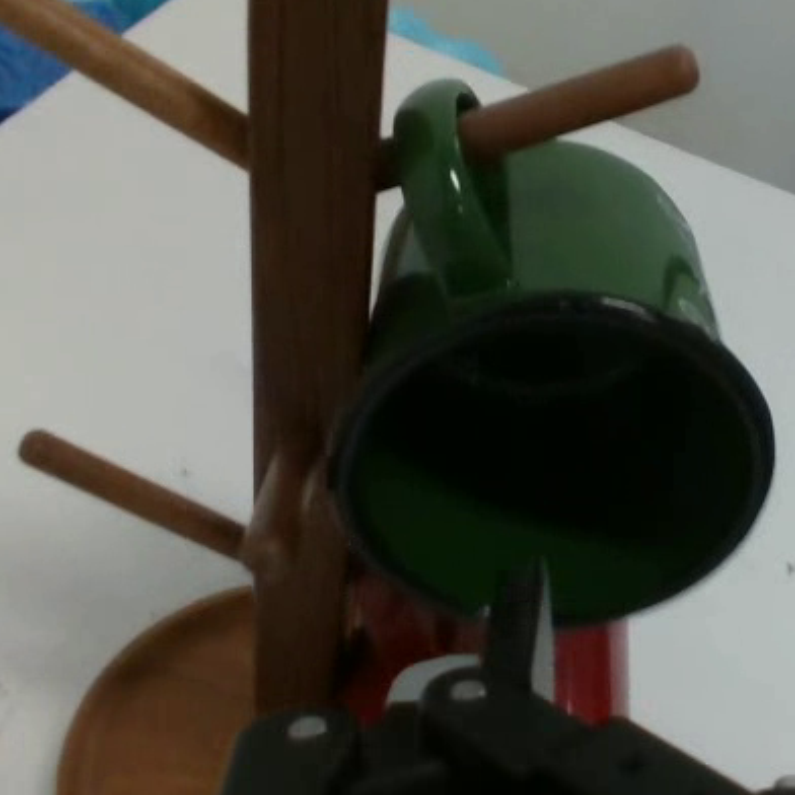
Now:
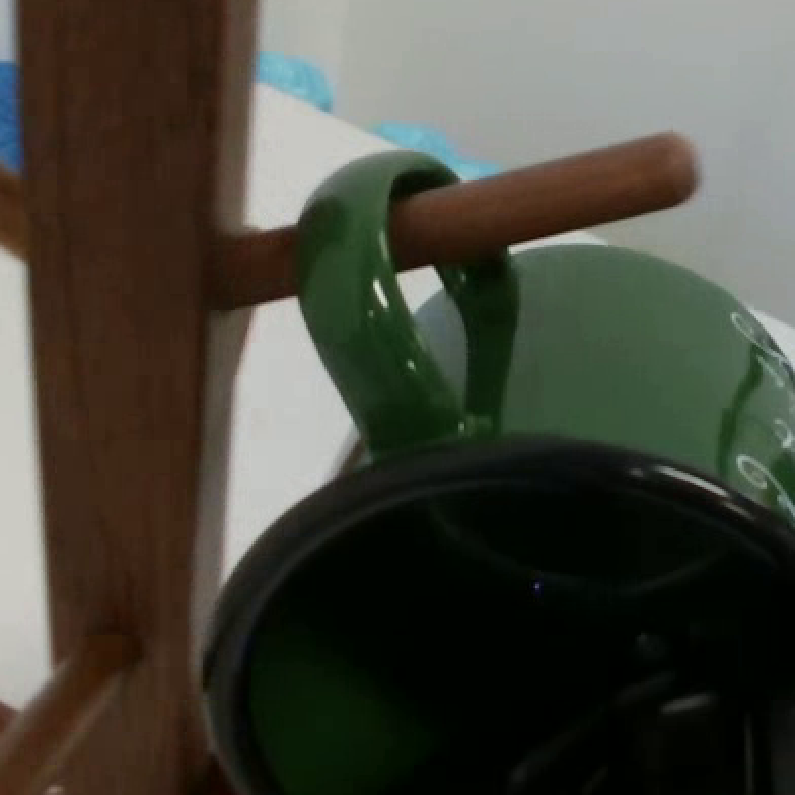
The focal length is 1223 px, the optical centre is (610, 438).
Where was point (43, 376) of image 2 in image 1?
[262, 248]
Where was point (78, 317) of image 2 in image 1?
[287, 204]
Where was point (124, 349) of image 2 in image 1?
[318, 225]
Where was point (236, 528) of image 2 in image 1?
hidden
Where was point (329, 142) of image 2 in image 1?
hidden
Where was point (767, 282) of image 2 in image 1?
[733, 144]
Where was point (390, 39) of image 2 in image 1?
out of view
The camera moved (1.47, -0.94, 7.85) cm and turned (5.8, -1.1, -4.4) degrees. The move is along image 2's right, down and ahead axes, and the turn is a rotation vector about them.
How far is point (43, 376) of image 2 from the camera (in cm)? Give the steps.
In image 1: (262, 248)
Lens distortion: small
Without the rotation = (262, 248) rotated by (-5.8, 1.1, 4.4) degrees = (302, 349)
Disparity in x = 302 - 43 = 259 px
Pixels from centre = 302 - 610 = -308 px
Depth = (focal length · move right - pixels from centre · move ahead) / disparity = (1223 · 1.47 - (-308) · 7.85) / 259 = (1797.81 - (-2417.8)) / 259 = 4215.61 / 259 = 16.3 cm
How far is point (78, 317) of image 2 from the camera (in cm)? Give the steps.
In image 1: (287, 204)
Lens distortion: small
Without the rotation = (287, 204) rotated by (-5.8, 1.1, 4.4) degrees = (330, 308)
Disparity in x = 330 - 78 = 252 px
Pixels from centre = 330 - 610 = -280 px
Depth = (focal length · move right - pixels from centre · move ahead) / disparity = (1223 · 1.47 - (-280) · 7.85) / 252 = (1797.81 - (-2198)) / 252 = 3995.81 / 252 = 15.9 cm
